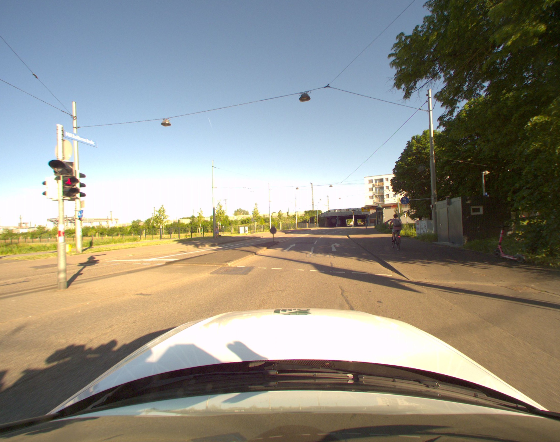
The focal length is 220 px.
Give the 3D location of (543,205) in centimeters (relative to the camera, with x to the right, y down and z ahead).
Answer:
(947, -56, 759)

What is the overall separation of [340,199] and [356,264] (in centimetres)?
5678

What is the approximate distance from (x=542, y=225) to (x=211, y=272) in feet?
36.1

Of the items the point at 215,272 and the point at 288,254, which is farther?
the point at 288,254

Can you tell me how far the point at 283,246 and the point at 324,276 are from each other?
1016cm

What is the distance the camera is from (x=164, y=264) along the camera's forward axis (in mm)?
9878

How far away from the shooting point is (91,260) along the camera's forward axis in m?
13.4

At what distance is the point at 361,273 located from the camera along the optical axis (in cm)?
666

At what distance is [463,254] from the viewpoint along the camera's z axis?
876 cm

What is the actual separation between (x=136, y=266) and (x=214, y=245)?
12889 mm

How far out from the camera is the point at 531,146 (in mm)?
5877

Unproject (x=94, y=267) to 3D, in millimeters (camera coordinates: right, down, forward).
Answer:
(-8147, 2050, 10161)

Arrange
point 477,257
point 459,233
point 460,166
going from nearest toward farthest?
point 477,257
point 459,233
point 460,166

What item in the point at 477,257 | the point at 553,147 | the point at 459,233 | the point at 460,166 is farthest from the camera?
the point at 460,166

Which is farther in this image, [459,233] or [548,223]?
[459,233]

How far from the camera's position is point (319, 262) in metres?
8.76

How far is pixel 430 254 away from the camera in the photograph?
9.31 meters

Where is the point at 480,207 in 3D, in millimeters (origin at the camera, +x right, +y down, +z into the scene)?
(10467, -696, 11161)

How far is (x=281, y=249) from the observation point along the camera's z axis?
47.8ft

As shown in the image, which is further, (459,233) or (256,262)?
(459,233)

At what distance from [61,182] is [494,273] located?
12.1 meters

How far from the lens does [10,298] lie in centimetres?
511

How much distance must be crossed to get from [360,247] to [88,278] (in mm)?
13385
